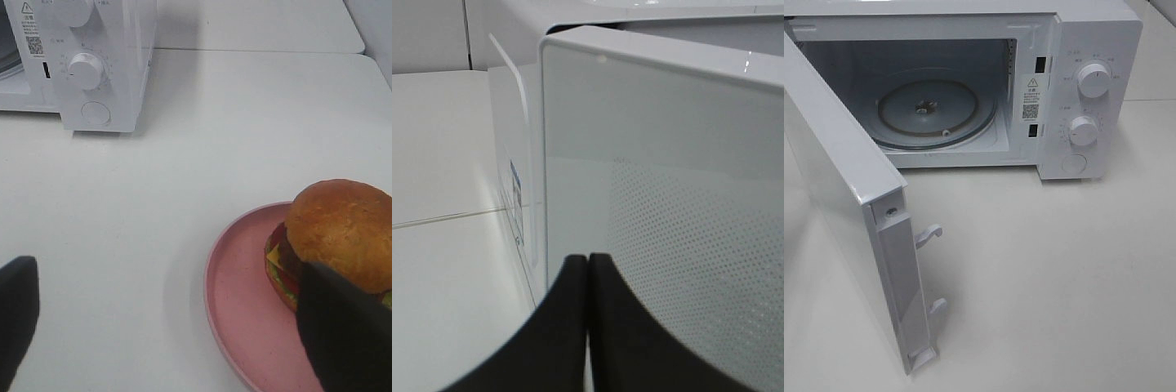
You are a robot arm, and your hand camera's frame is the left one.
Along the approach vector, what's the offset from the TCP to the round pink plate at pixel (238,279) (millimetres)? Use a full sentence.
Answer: Ignoring sideways offset, the round pink plate at pixel (238,279) is ahead of the fingertips along the gripper's axis by 209 millimetres.
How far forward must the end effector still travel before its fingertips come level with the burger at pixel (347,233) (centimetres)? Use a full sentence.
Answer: The approach depth from the fingertips to the burger at pixel (347,233) is about 13.1 centimetres.
